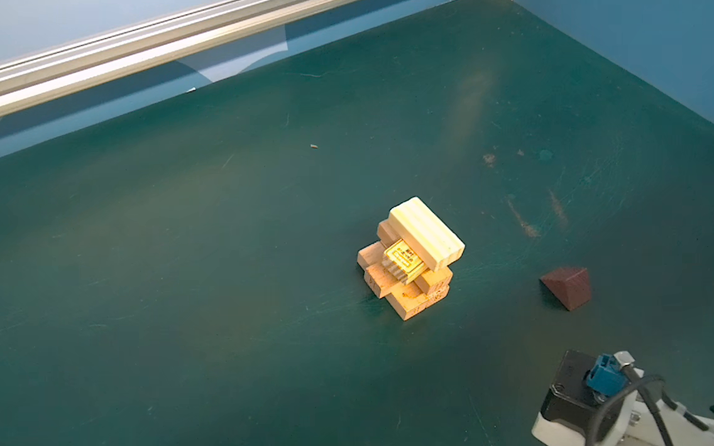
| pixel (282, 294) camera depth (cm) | 37.5 |
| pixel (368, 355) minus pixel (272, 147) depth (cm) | -16.0 |
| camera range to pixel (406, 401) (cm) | 32.1 |
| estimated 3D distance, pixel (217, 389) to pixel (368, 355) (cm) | 12.6 |
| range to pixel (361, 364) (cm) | 33.8 |
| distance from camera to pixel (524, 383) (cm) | 34.2 |
